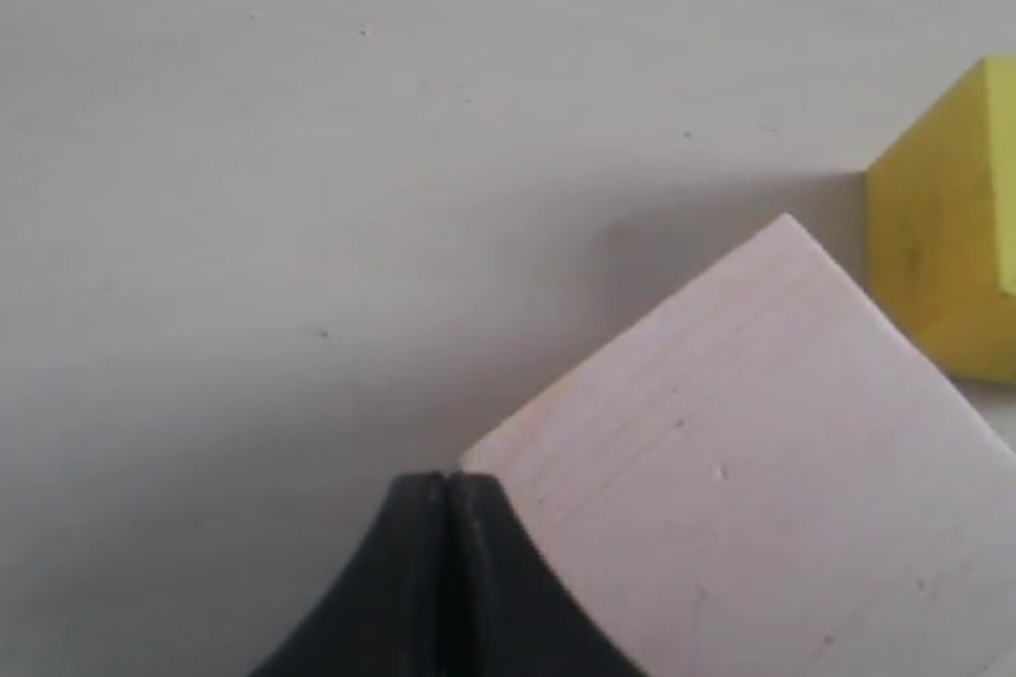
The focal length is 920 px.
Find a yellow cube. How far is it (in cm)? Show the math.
Position in the image: (958, 190)
Endpoints: (956, 83), (956, 374)
Apparent size = 374 - 83 = 291 px
Physical size ≈ 7.4 cm
Distance from the camera = focal length * physical size / apparent size = 920 * 7.4 / 291 = 23.4 cm
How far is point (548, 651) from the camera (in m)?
0.077
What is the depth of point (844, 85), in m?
0.281
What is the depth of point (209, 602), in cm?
22.5
